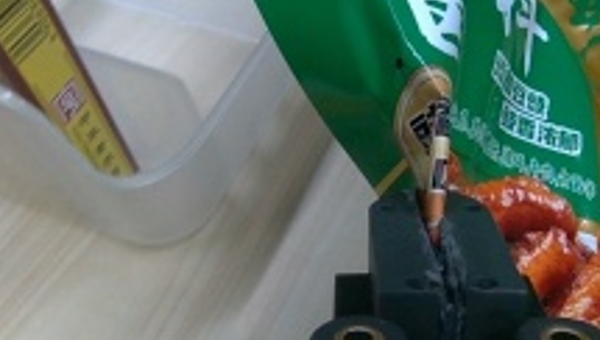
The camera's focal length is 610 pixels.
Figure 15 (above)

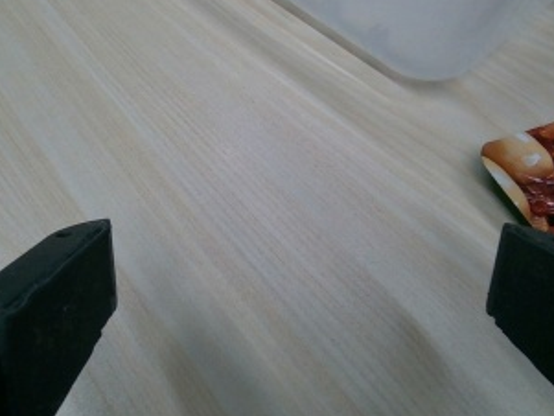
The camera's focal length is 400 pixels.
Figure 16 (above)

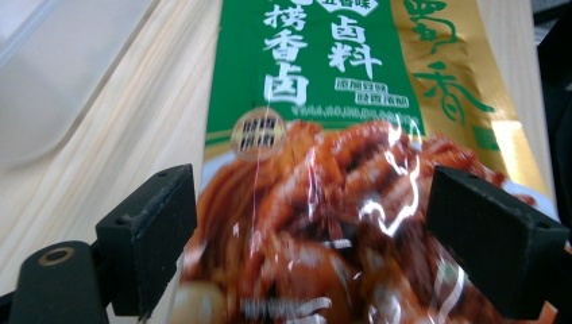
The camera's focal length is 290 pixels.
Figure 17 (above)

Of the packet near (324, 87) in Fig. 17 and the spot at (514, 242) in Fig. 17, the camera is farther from the packet near (324, 87) in Fig. 17.
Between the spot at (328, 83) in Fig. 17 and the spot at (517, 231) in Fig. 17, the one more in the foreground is the spot at (517, 231) in Fig. 17.
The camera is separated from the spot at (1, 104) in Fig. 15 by fifteen centimetres.
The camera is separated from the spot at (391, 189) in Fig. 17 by twelve centimetres.
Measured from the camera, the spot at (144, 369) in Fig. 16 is eleven centimetres away.
